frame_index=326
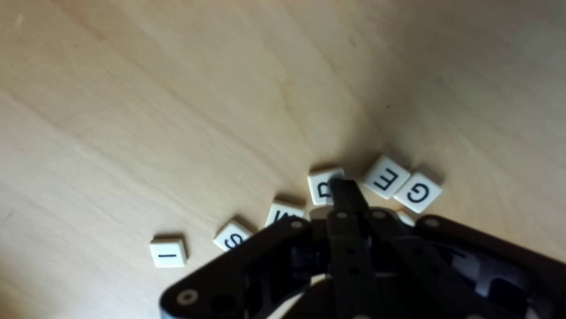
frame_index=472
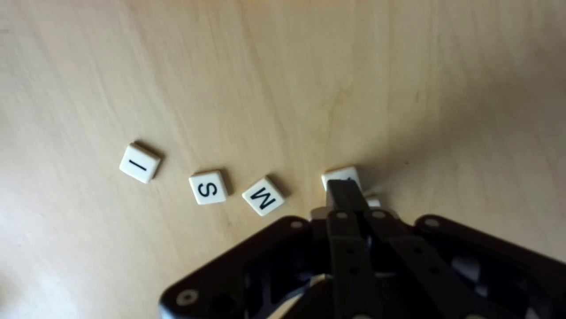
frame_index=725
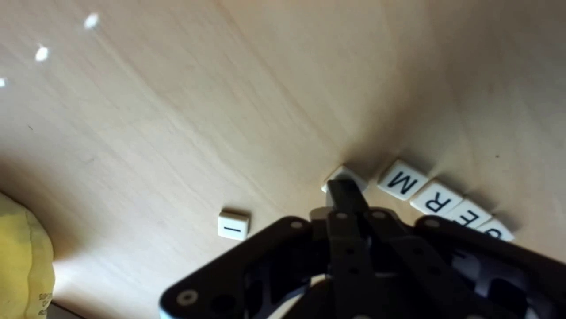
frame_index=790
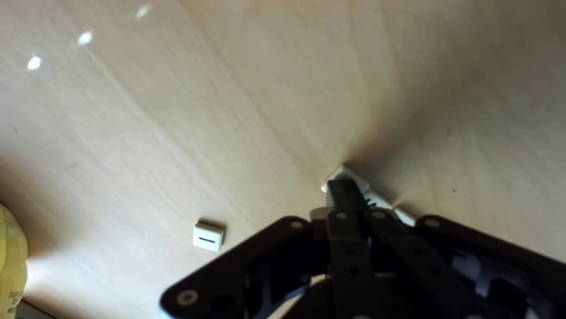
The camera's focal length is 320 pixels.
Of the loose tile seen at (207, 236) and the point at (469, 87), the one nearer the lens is the point at (469, 87).
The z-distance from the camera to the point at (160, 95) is 162 mm.
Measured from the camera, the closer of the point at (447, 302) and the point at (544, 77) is the point at (447, 302).
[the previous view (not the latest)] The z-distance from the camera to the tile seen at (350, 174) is 167 mm.
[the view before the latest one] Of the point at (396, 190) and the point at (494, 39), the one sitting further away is the point at (396, 190).
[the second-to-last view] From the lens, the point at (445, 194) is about 165 mm away.
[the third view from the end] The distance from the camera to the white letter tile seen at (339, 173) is 175 mm.
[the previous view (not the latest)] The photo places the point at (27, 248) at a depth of 224 mm.
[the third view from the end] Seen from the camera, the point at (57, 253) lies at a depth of 224 mm.
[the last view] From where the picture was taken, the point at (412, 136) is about 153 mm away.
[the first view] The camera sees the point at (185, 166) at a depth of 171 mm.
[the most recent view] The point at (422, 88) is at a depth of 140 mm.
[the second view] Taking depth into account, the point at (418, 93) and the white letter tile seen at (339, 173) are 56 mm apart.
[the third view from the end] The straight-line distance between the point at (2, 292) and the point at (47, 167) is 128 mm.
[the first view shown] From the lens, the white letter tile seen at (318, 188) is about 171 mm away.
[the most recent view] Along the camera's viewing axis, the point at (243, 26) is 138 mm out.
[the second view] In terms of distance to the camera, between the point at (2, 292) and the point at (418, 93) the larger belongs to the point at (2, 292).
